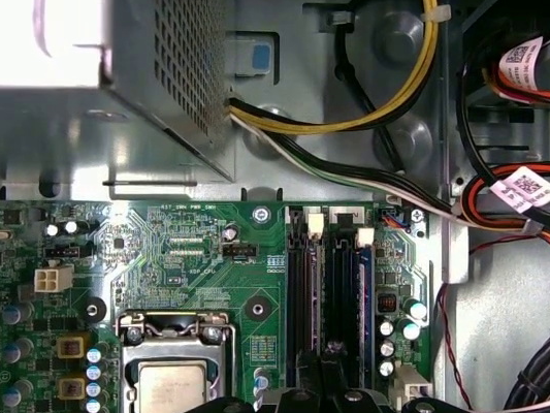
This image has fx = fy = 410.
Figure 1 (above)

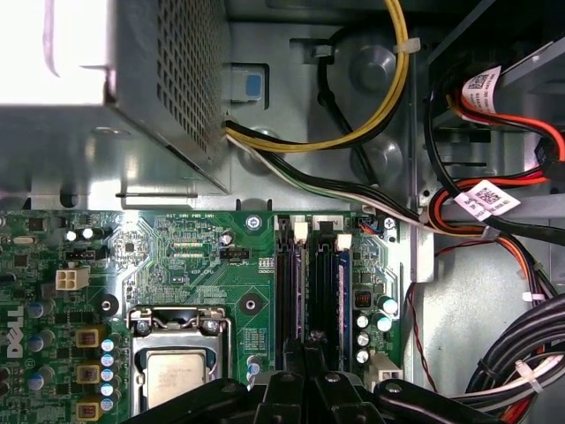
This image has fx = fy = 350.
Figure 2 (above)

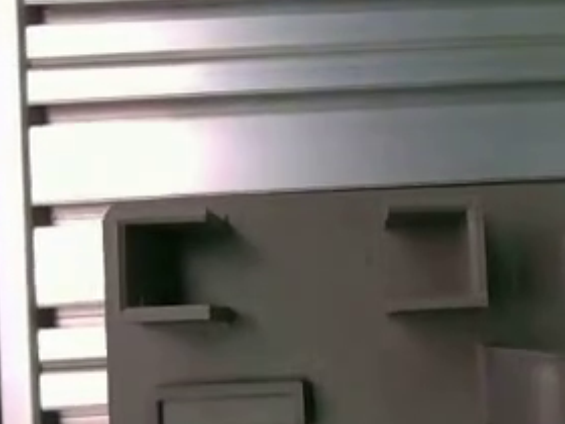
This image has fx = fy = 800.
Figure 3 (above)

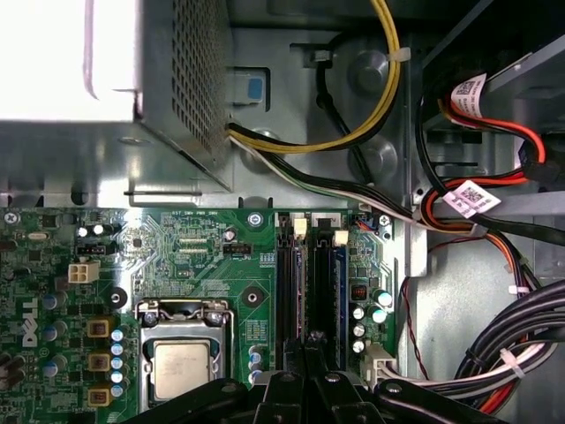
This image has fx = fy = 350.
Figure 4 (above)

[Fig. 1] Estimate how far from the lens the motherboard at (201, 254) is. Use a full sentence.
The camera is separated from the motherboard at (201, 254) by 0.189 metres.
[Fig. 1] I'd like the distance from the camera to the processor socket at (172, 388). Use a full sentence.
Relative to the camera, the processor socket at (172, 388) sits at a depth of 0.182 metres.
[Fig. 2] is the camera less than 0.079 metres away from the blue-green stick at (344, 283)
Nope.
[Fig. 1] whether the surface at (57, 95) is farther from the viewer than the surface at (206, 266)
Nope.
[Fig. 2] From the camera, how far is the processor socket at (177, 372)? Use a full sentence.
Looking through the camera, the processor socket at (177, 372) is about 0.177 metres away.
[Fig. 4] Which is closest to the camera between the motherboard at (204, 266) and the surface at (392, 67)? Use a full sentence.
Out of the motherboard at (204, 266) and the surface at (392, 67), closest to the camera is the surface at (392, 67).
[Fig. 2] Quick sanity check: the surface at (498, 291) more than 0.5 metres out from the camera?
Nope.
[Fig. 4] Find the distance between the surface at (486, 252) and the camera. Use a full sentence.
The distance from the camera to the surface at (486, 252) comes out to 0.218 metres.
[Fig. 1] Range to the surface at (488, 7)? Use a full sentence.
The picture puts the surface at (488, 7) at a depth of 0.170 metres.
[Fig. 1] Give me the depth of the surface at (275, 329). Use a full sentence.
By my estimate, the surface at (275, 329) is 0.189 metres from the camera.
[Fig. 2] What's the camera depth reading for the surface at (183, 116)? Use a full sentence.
Measured from the camera, the surface at (183, 116) is 0.084 metres away.
